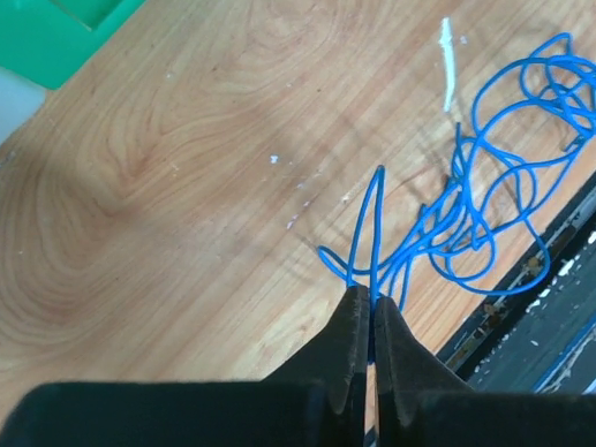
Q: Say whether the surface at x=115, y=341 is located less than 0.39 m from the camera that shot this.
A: Yes
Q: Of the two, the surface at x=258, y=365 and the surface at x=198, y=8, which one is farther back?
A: The surface at x=258, y=365
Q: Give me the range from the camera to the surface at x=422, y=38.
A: Around 0.172 m
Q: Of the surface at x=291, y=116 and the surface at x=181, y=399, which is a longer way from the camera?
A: The surface at x=291, y=116
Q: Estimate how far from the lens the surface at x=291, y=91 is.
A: Around 0.165 m
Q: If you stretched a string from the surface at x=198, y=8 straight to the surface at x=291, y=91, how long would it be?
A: Around 0.036 m
